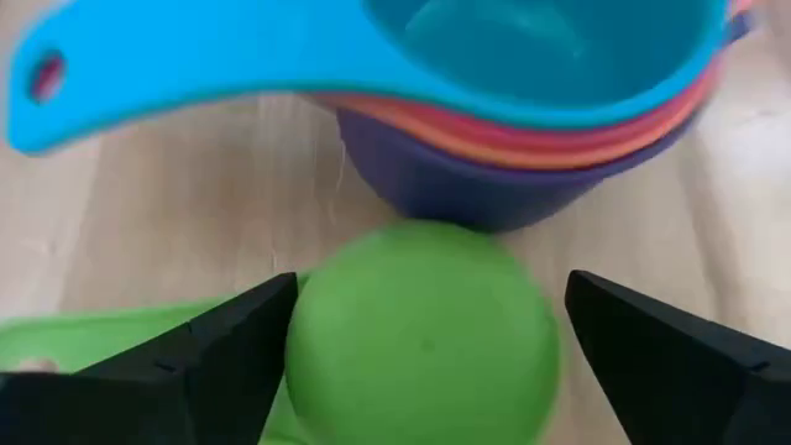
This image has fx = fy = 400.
<question>Do you know how far the fingertips are from the green cup at pixel [420, 334] in centimetres? No need to be exact. Format: JSON</question>
<answer>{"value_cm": 3}</answer>
